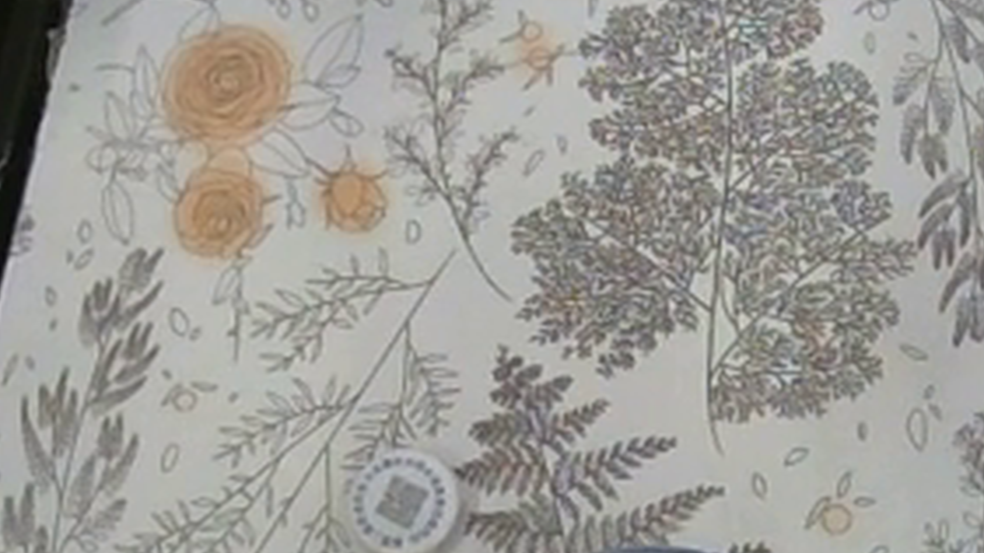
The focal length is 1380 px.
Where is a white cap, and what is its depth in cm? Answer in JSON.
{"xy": [393, 502], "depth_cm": 35.2}
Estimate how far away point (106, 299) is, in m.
0.392
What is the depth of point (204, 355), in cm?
38.4
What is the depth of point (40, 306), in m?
0.394
